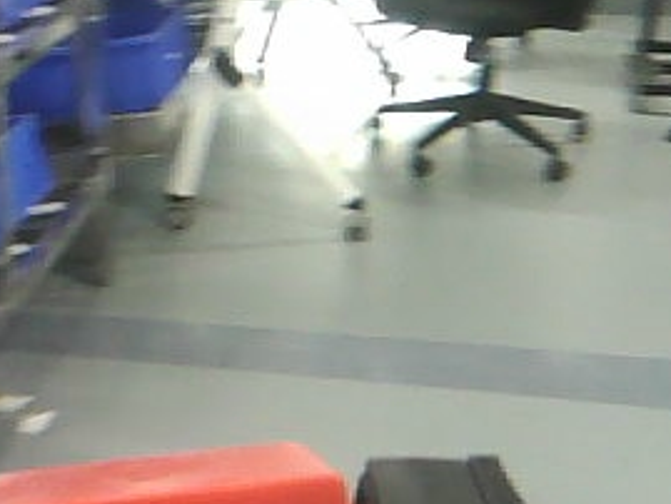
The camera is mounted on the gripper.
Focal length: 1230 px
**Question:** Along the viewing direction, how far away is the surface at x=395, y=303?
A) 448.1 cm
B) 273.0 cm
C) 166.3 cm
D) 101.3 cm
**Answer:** B) 273.0 cm

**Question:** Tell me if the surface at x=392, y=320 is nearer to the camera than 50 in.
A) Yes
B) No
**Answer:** B) No

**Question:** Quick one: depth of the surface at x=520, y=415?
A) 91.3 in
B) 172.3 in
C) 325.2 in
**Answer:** A) 91.3 in

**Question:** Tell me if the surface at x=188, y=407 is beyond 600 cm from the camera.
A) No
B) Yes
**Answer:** A) No

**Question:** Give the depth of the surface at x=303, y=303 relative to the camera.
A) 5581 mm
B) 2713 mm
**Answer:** B) 2713 mm

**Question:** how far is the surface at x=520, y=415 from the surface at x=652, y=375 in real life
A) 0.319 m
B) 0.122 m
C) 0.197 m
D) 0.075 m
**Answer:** A) 0.319 m

